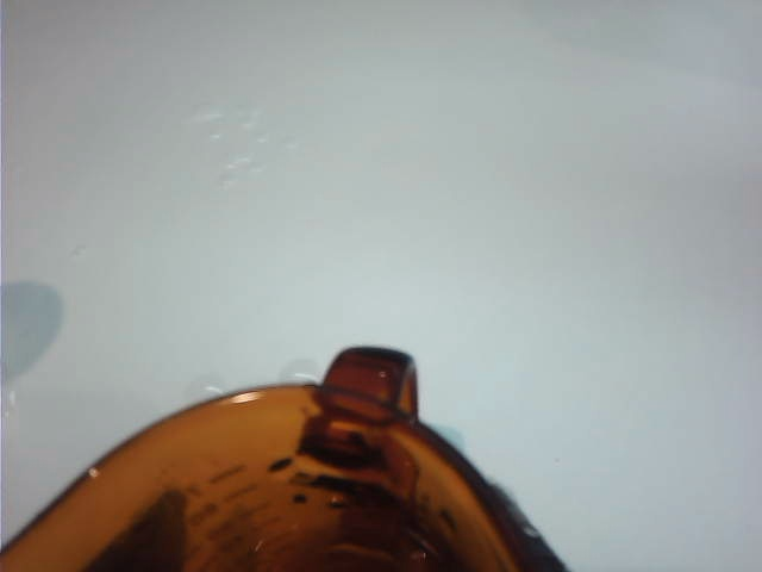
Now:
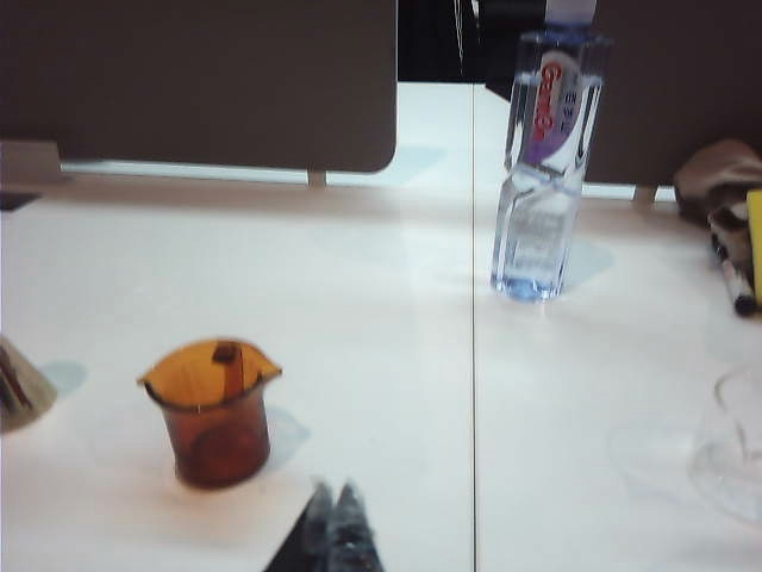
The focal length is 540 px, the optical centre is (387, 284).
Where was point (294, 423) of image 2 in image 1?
out of view
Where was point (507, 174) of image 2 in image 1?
out of view
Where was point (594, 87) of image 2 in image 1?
out of view
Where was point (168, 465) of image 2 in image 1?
out of view
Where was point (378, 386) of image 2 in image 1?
out of view
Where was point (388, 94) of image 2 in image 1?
out of view
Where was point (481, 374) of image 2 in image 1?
out of view
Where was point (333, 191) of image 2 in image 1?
out of view
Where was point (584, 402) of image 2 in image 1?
out of view
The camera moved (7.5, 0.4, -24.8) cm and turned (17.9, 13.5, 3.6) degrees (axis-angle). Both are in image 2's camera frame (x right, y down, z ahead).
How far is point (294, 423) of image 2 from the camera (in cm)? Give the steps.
In image 1: out of view, so can't triangulate
Estimated depth ~ 33.0 cm
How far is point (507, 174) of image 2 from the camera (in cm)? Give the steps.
In image 1: out of view, so can't triangulate
Estimated depth ~ 42.3 cm
